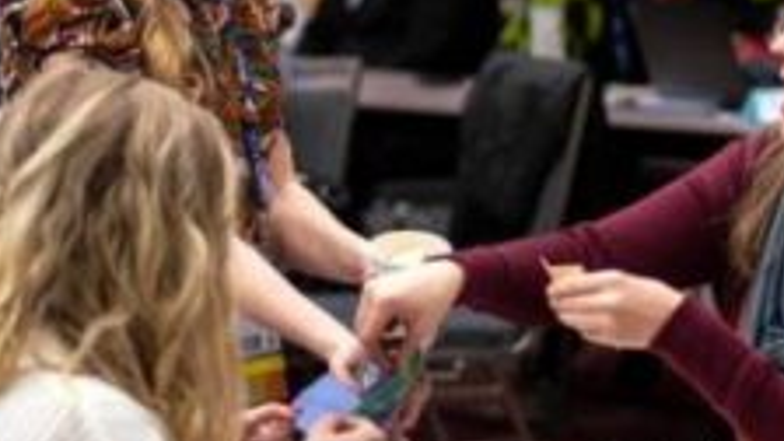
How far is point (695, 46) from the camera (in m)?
6.371
